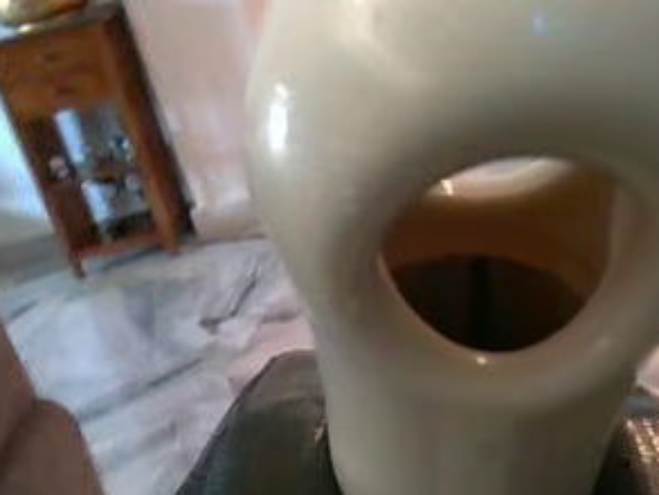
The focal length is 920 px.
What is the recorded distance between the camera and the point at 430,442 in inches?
2.36

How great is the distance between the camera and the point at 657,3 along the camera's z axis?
7.3cm

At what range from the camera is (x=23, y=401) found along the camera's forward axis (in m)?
0.950

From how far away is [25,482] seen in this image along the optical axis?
0.886 metres
